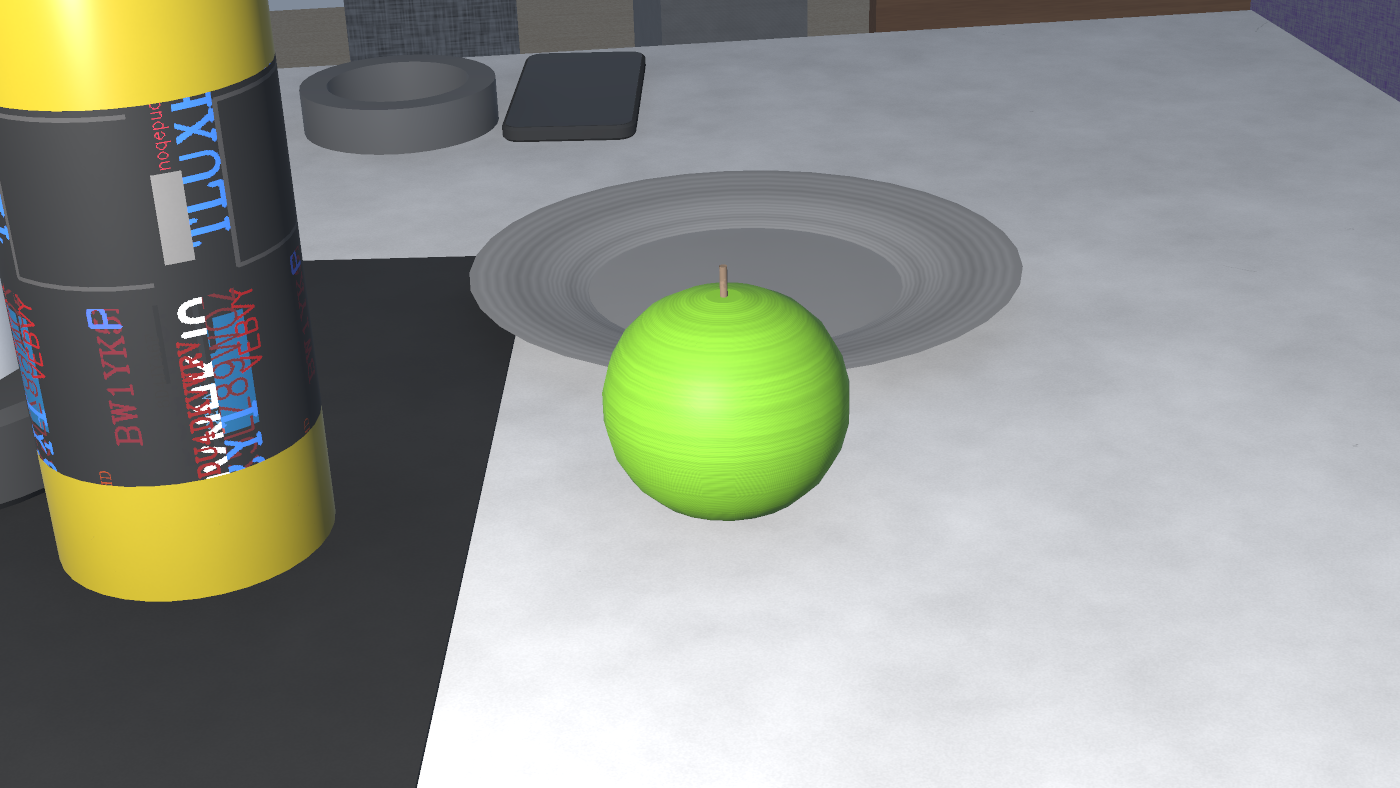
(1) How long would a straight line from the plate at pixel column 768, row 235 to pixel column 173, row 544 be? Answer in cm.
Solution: Roughly 34 cm.
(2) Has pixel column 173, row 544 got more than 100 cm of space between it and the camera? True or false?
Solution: False.
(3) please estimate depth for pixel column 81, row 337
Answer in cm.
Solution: Roughly 52 cm.
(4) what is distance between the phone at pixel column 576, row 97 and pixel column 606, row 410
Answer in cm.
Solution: Roughly 46 cm.
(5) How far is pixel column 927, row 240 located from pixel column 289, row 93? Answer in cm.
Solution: Roughly 44 cm.
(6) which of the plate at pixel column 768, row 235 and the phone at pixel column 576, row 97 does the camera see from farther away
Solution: The phone.
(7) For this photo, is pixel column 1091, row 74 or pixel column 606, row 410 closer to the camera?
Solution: Pixel column 606, row 410.
